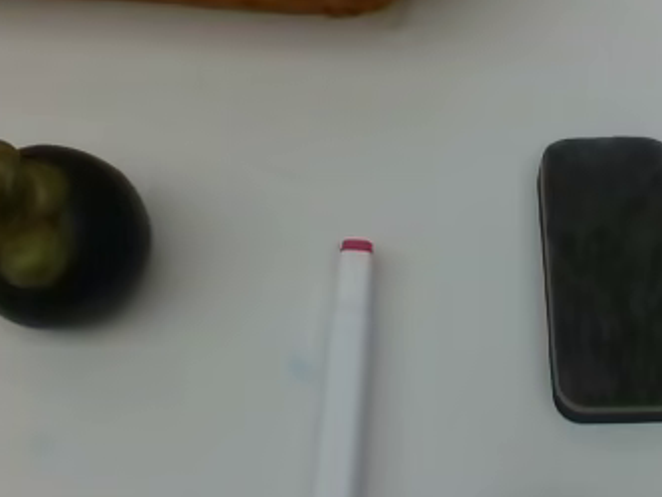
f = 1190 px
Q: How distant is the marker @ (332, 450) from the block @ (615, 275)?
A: Approx. 0.117 metres
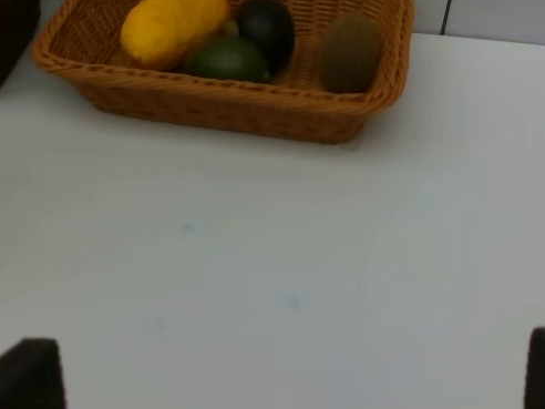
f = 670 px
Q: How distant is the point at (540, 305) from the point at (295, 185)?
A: Approx. 0.194 metres
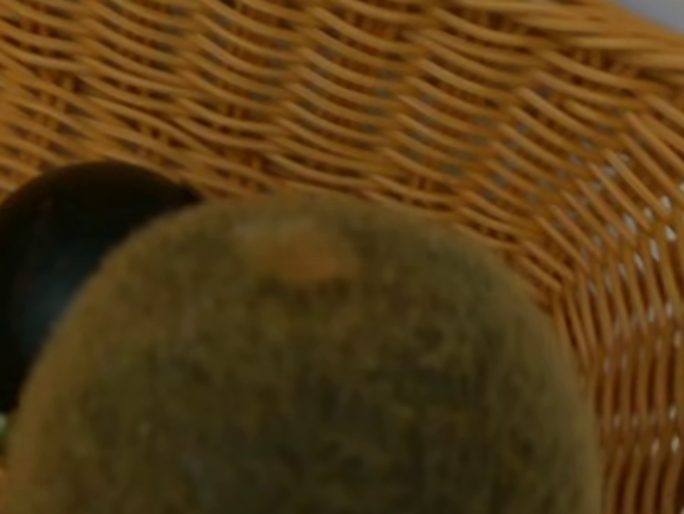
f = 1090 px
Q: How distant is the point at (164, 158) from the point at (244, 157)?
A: Approx. 0.020 metres
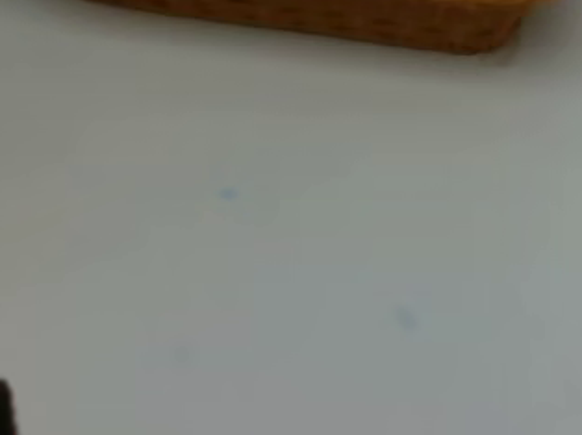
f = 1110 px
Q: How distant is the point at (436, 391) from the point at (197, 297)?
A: Approx. 0.105 metres
